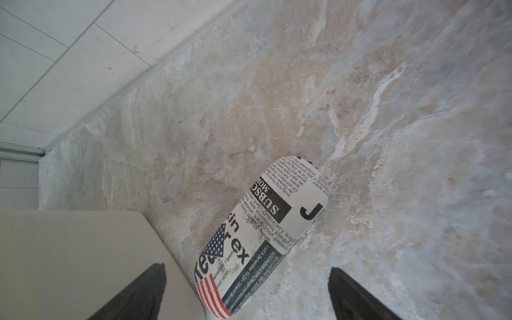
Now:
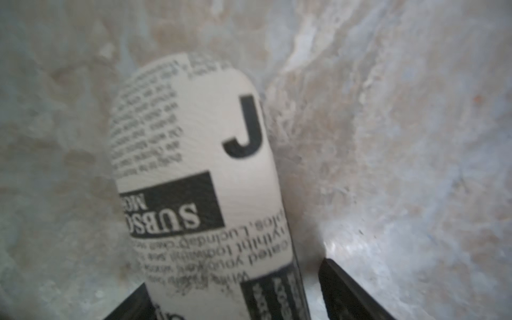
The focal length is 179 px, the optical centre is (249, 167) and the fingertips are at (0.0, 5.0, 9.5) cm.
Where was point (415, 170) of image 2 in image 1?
[414, 217]
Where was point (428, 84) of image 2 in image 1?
[414, 169]
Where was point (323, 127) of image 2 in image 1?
[351, 187]
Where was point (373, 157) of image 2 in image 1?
[383, 206]
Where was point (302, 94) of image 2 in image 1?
[339, 170]
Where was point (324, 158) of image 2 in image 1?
[352, 203]
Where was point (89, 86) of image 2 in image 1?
[242, 160]
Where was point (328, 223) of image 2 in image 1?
[356, 242]
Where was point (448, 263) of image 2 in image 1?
[454, 291]
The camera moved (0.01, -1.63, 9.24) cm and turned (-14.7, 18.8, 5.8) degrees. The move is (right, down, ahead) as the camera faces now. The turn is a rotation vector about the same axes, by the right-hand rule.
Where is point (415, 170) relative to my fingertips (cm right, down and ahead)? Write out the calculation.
In image 1: (414, 217)
Lens distortion: small
Corrected for the turn = (414, 217) rotated by (14.7, -18.8, -5.8) degrees = (327, 154)
Shift in x = 327 - 415 = -88 px
Pixels from centre = 327 - 249 = 78 px
Depth = (focal length * move right - pixels from centre * move ahead) / shift = (179 * 0.01 - 78 * 9.24) / (-88) = (1.79 - 720.72) / (-88) = -718.93 / (-88) = 8.2 cm
Right of the camera = (x - centre x) * depth / focal length = (415 - 249) * 8.2 / 179 = 7.6 cm
Down from the camera = (y - centre y) * depth / focal length = (170 - 167) * 8.2 / 179 = 0.1 cm
From the fingertips = (right, down, depth) - fingertips = (7.6, 0.1, 8.2) - (0.0, 5.0, 9.5) = (7.6, -4.9, -1.3) cm
Between the fingers? no
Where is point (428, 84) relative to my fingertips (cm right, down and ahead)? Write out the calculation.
In image 1: (414, 169)
Lens distortion: small
Corrected for the turn = (414, 169) rotated by (14.7, -18.8, -5.8) degrees = (329, 115)
Shift in x = 329 - 428 = -99 px
Pixels from centre = 329 - 249 = 80 px
Depth = (focal length * move right - pixels from centre * move ahead) / shift = (179 * 0.01 - 80 * 9.24) / (-99) = (1.79 - 739.2) / (-99) = -737.41 / (-99) = 7.4 cm
Right of the camera: about 7.5 cm
Down from the camera: about -3.3 cm
From the fingertips = (right, down, depth) - fingertips = (7.5, -3.3, 7.4) - (0.0, 5.0, 9.5) = (7.5, -8.3, -2.1) cm
Between the fingers? no
